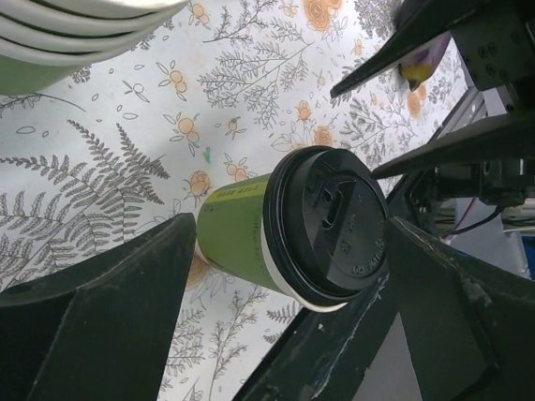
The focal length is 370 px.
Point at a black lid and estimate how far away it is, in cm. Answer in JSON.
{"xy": [328, 201], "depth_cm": 19.2}
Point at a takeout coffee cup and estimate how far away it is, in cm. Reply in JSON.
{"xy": [296, 230], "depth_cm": 17.7}
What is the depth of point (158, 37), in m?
0.26
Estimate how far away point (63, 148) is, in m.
0.21
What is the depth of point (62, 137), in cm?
21.5
